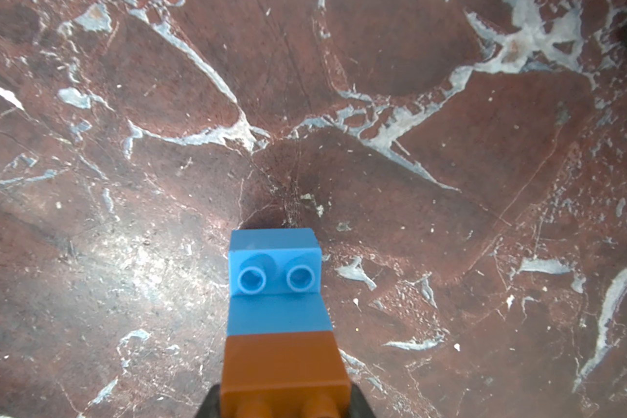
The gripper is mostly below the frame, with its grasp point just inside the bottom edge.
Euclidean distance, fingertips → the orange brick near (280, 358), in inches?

Roughly 0.7 inches.

